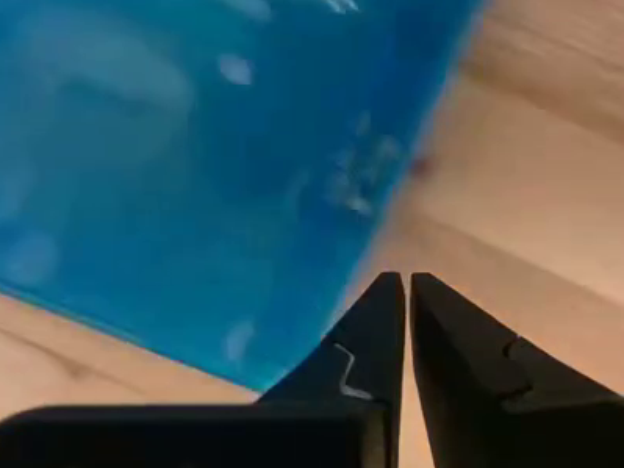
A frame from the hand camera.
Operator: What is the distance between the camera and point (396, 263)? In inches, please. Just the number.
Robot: 5.7
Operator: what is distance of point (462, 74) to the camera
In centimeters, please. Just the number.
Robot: 12.0
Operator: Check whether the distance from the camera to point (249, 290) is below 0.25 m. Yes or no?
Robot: yes
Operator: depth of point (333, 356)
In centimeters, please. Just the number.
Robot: 7.0
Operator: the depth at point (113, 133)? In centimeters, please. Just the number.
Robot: 14.2
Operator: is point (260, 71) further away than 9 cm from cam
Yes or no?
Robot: yes
